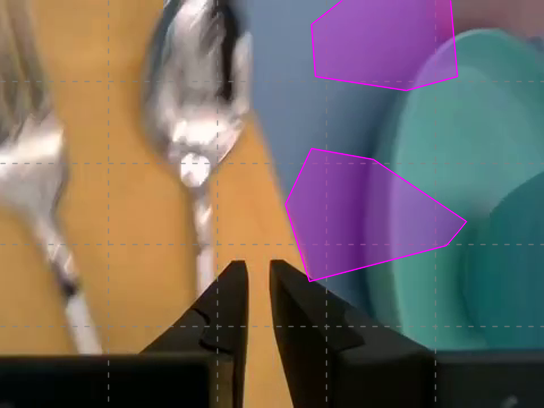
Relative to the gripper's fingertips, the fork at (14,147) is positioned 0.07 meters to the left, 0.03 meters up and 0.01 meters forward.
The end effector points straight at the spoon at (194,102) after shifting 0.02 meters to the left and 0.05 meters up.
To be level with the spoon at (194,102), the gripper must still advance 0.05 meters.
